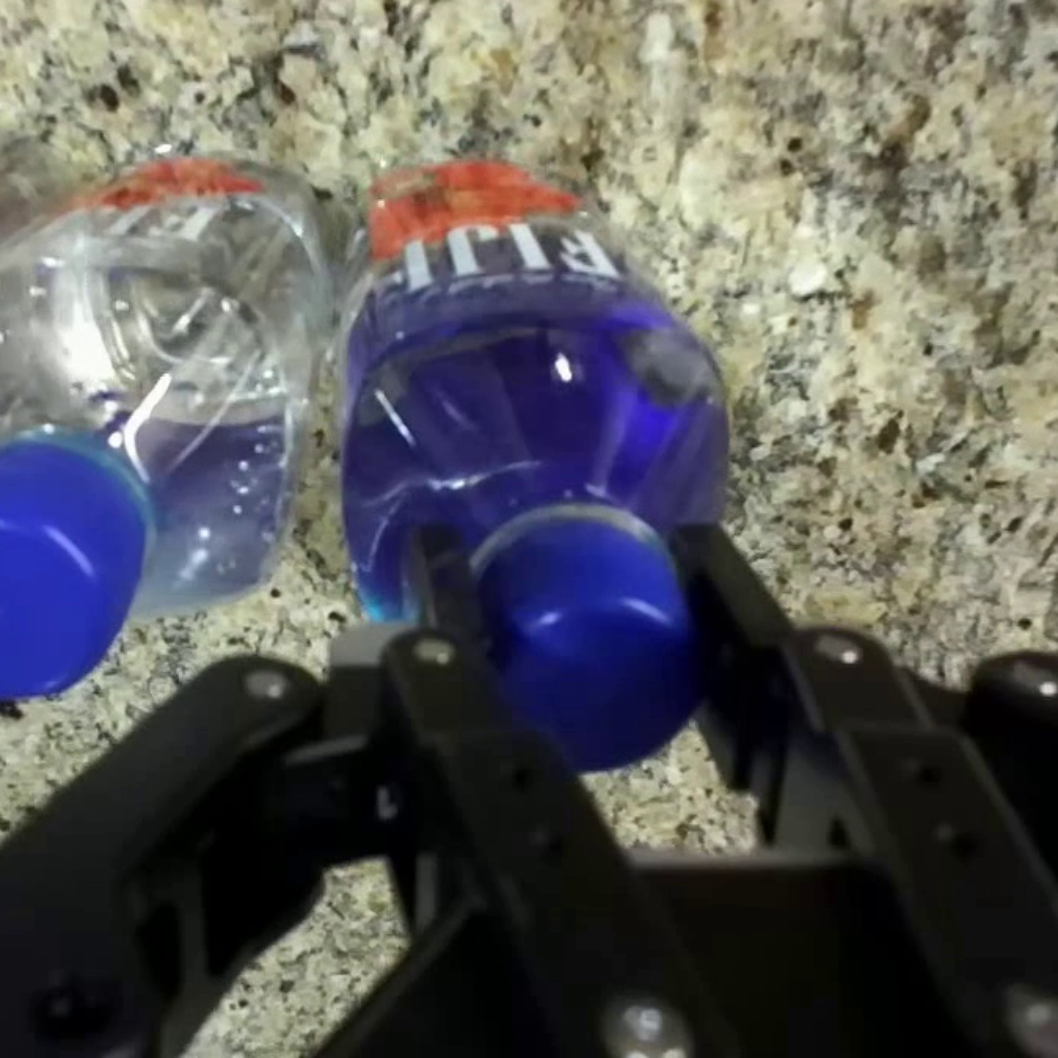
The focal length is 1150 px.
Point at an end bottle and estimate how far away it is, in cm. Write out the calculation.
Pixel: (536, 382)
Edges: (340, 445), (726, 488)
Apparent size = sqrt((726 - 340)**2 + (488 - 445)**2) = 388 px
Physical size ~ 6.3 cm
Distance from the camera = focal length * physical size / apparent size = 1150 * 6.3 / 388 = 18.7 cm
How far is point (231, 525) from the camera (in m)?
0.179
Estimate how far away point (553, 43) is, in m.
0.285
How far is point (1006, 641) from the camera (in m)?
0.350
